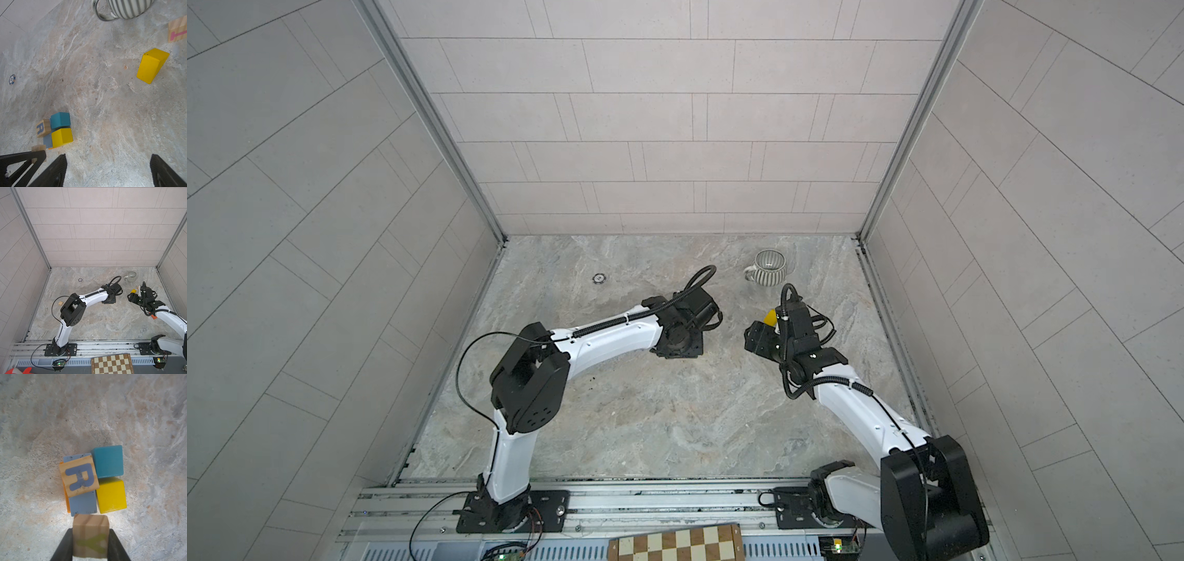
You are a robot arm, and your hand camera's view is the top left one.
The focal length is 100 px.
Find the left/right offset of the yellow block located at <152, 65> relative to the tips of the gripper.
Right by 7.4 cm.
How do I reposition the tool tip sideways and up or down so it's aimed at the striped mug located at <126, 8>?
Right by 3.7 cm, up by 14.1 cm.
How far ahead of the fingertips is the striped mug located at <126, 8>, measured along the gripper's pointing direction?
17.2 cm.
